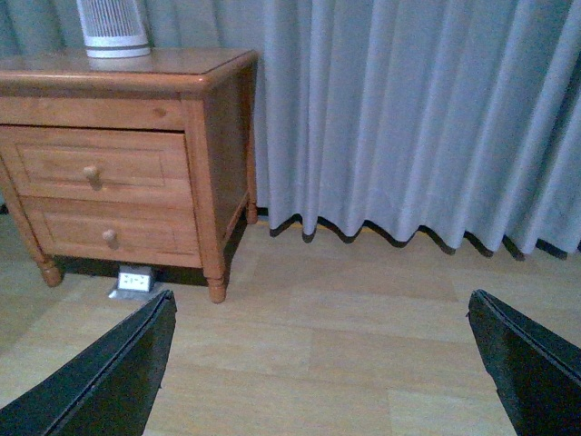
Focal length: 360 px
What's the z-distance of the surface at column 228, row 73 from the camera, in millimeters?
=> About 660 millimeters.
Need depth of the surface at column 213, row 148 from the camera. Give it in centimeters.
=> About 67.1 centimeters.
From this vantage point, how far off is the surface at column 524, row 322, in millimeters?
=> About 83 millimeters.
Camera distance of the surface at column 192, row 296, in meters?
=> About 0.892 meters.
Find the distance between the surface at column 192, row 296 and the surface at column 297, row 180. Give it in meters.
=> About 0.406 meters.
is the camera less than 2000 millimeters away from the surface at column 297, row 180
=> Yep.
